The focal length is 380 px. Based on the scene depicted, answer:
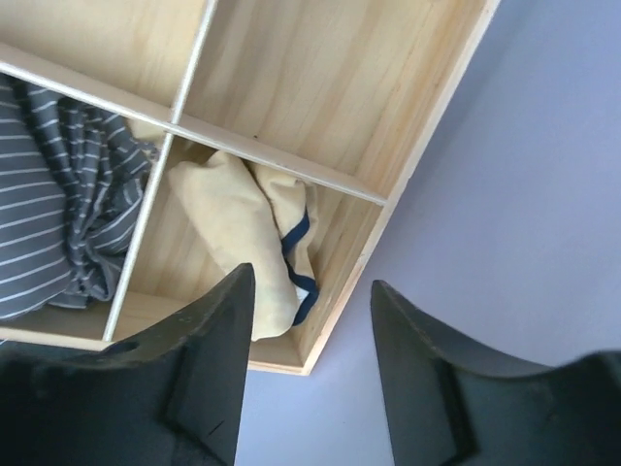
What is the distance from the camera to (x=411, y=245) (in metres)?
0.217

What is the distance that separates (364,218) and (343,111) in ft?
0.200

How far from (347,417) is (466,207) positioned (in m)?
0.126

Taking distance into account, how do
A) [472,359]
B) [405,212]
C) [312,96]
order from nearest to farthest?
[472,359], [312,96], [405,212]

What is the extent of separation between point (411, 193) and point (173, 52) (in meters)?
0.152

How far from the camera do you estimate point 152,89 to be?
181 millimetres

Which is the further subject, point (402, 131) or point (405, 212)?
point (405, 212)

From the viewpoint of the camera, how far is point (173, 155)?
0.590ft

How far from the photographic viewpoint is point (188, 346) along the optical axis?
0.080 meters

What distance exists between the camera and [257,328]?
0.201 m

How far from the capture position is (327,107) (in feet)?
0.681

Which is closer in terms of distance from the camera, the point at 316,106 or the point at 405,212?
the point at 316,106

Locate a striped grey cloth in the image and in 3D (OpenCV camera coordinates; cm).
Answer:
(58, 214), at (-10.8, -1.0, 15.8)

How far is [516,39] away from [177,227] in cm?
23.0

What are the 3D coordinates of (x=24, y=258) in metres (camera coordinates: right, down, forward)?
(-0.110, 0.008, 0.142)

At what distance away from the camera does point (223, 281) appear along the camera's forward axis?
0.132 metres

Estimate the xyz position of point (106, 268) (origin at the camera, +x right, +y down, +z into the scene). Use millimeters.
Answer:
(-94, 14, 171)

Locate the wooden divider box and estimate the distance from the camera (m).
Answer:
(320, 78), 0.201 m

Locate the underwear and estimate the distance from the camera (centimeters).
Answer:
(233, 228), 18.3 centimeters

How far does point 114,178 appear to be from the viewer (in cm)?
18.3
